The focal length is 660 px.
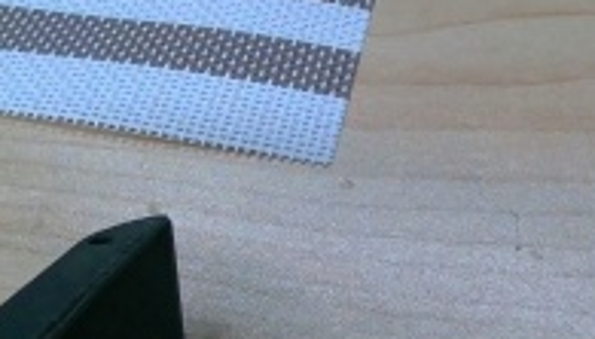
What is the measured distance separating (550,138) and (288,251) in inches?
2.03

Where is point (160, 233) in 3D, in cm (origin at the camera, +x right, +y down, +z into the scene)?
(-1.7, 0.8, 8.7)

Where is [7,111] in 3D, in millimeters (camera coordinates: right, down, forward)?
(-53, -11, 133)

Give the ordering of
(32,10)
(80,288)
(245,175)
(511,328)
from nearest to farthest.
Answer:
(80,288)
(511,328)
(245,175)
(32,10)

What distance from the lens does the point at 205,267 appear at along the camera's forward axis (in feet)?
0.366

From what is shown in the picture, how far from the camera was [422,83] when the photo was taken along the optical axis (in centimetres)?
12.6

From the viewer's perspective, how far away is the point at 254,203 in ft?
0.382

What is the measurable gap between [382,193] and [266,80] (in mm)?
33

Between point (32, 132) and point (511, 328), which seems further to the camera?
point (32, 132)

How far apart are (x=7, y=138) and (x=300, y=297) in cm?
6.3

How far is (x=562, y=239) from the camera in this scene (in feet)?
0.348

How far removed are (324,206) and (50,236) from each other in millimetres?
47

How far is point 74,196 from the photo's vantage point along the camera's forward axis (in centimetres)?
12.2

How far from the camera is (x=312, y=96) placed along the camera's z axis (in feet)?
0.415

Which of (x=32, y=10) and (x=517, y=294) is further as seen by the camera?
(x=32, y=10)

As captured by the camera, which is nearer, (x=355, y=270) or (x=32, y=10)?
(x=355, y=270)

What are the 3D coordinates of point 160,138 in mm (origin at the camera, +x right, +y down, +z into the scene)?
(-24, -5, 126)

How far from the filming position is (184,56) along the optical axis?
13.5cm

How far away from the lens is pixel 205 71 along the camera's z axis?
0.434 feet

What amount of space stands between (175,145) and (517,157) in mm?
62

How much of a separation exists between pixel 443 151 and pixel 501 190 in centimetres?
1.3

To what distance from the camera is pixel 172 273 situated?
90mm

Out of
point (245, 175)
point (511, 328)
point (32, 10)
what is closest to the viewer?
point (511, 328)
